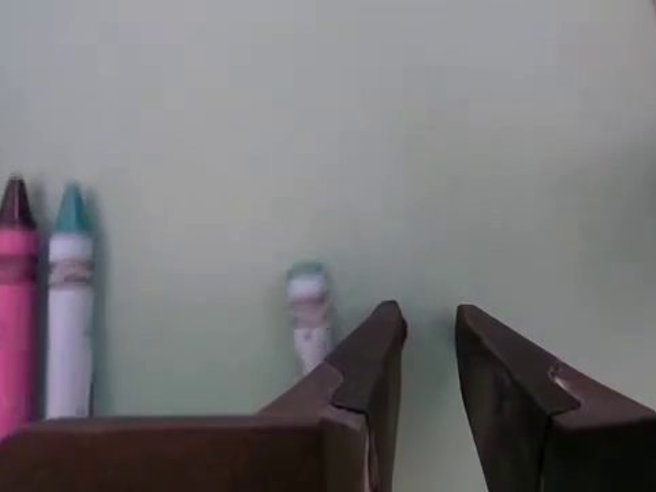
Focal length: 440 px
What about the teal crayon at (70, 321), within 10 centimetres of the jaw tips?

Yes

